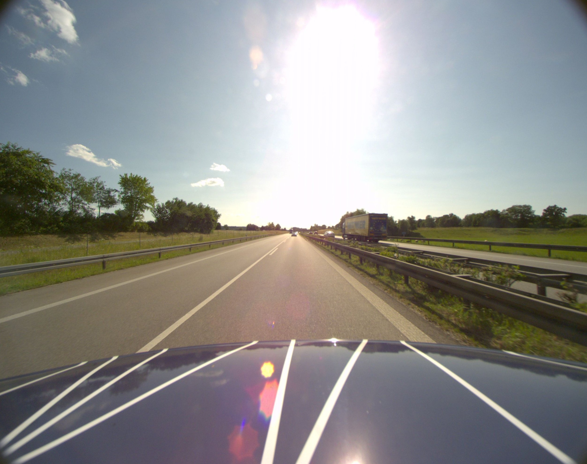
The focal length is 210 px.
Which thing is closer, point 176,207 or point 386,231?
point 386,231

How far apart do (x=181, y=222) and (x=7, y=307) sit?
213 feet

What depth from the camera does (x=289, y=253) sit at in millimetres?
15993

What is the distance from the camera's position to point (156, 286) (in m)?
7.00

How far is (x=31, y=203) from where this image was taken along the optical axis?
85.1 feet

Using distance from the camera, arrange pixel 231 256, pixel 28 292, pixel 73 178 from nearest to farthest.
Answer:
1. pixel 28 292
2. pixel 231 256
3. pixel 73 178

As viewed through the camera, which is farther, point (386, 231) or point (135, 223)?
point (135, 223)

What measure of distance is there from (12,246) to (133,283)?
31.1 meters

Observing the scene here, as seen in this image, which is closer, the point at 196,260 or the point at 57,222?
the point at 196,260

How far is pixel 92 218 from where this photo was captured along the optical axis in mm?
35757

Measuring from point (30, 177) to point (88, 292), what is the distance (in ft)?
106

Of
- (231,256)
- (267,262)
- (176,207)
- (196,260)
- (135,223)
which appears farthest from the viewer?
(176,207)

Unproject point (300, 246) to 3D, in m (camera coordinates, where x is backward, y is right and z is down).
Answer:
(-24.01, 0.80, 1.60)

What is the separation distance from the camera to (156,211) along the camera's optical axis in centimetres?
5547

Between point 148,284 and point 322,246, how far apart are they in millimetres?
16756

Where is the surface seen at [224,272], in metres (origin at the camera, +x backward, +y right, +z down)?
(-8.93, -2.89, 1.73)

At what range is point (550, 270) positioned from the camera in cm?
927

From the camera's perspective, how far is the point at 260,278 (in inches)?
302

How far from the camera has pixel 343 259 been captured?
11.9 meters

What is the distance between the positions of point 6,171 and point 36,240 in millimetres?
8528

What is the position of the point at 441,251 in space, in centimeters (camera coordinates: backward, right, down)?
(-1724, 1199, 162)

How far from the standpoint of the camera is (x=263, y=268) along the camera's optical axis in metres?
9.60

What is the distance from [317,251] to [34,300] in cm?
1428
